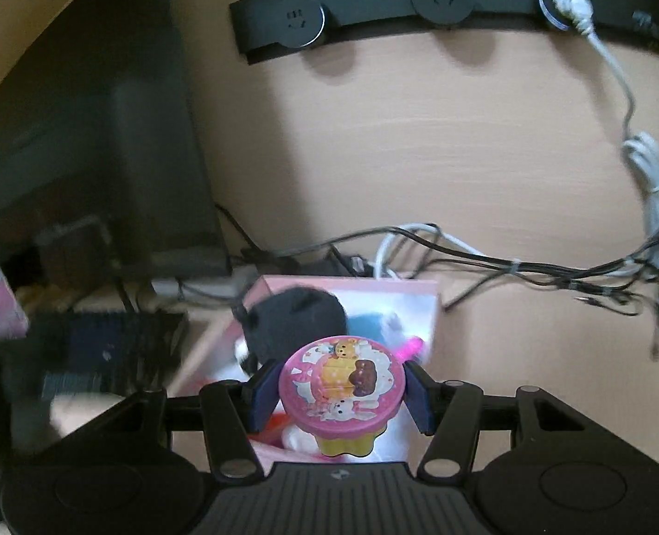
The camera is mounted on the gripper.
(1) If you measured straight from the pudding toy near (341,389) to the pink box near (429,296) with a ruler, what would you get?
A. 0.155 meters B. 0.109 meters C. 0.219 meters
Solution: C
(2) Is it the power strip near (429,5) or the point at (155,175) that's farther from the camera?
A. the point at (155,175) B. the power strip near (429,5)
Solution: A
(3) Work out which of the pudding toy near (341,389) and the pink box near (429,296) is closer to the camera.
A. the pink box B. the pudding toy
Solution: B
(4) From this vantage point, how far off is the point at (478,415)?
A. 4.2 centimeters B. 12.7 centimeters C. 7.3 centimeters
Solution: C
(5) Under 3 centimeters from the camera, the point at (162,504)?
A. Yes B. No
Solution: B
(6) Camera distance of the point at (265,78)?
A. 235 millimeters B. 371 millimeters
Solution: B
